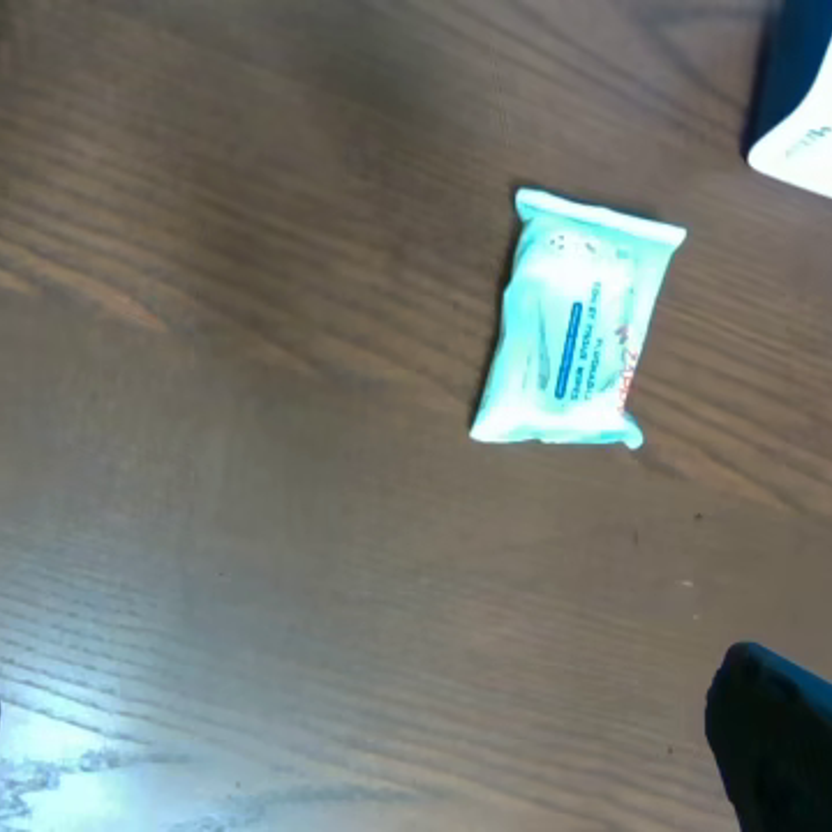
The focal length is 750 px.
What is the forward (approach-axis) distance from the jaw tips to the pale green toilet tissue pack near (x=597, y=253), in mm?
294 millimeters
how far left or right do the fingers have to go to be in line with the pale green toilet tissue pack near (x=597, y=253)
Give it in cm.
right 12.2 centimeters
